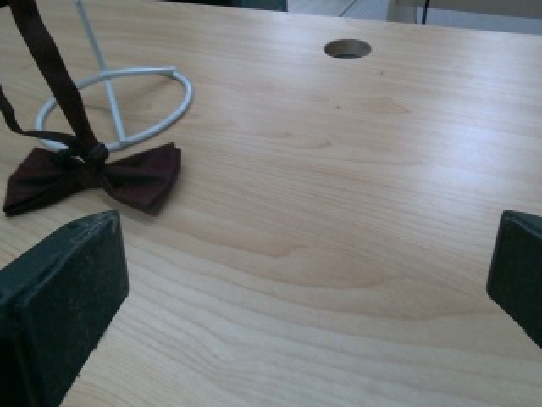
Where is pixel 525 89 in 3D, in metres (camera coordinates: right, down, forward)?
(0.216, -0.097, 0.305)

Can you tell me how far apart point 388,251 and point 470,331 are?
5.6 centimetres

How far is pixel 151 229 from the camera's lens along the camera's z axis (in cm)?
23.1

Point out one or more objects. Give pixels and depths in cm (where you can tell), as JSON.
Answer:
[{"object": "bow tie", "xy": [92, 177]}, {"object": "table", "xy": [393, 187], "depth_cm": 24.0}]

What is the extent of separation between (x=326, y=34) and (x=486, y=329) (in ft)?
1.130

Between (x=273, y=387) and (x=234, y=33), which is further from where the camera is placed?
(x=234, y=33)

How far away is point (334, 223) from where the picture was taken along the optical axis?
0.223m

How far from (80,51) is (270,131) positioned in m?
0.286

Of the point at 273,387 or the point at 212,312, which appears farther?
the point at 212,312

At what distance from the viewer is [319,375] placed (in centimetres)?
16.4

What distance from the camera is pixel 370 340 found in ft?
0.568

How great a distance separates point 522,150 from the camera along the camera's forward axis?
25.4cm

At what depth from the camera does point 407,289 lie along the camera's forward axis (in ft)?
0.622

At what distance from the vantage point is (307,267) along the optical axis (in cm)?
20.4

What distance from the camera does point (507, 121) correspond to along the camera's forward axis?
0.277 metres

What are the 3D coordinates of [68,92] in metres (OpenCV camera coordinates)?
(-0.119, -0.065, 0.217)

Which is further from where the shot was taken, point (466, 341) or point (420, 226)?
point (420, 226)

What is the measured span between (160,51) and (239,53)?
0.302 feet
